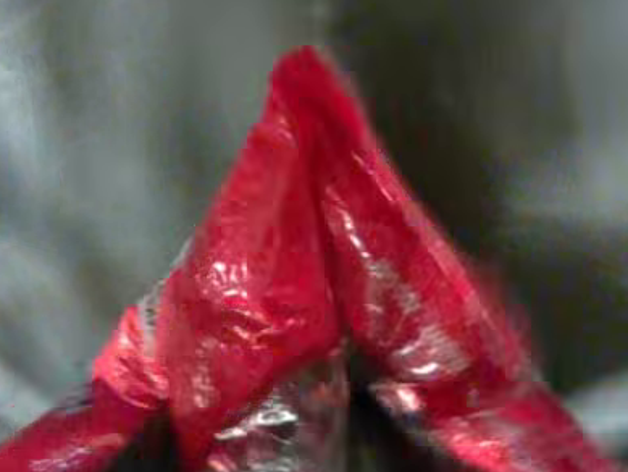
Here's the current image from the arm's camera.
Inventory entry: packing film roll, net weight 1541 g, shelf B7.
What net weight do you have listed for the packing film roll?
1541 g
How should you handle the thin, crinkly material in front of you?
Grip it gently and avoid pulling hard, since thin film like this could tear.
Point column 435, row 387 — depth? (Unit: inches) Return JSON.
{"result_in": 3.5}
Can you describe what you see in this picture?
A close-up of shiny red plastic-like film folded into a pointed peak, with some clear or dark film beneath it and a blurry grey background.
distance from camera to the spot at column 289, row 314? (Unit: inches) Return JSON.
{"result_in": 3.3}
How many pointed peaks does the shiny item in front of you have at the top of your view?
Just one.
